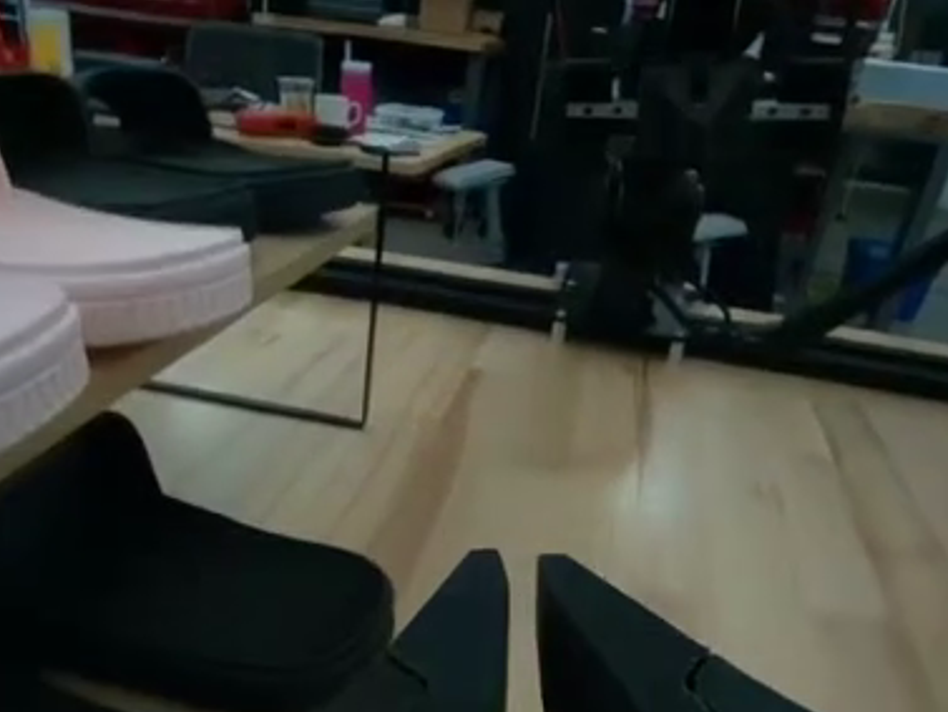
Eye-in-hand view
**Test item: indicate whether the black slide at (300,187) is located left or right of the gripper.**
left

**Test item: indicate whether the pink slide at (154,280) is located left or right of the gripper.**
left

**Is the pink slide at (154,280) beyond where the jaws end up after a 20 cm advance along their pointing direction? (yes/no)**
No.

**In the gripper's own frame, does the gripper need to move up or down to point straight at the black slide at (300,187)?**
up

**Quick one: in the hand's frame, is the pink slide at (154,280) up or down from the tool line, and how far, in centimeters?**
2.2 up

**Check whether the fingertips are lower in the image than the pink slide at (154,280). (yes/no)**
Yes.

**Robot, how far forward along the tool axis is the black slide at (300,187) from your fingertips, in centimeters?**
33.0

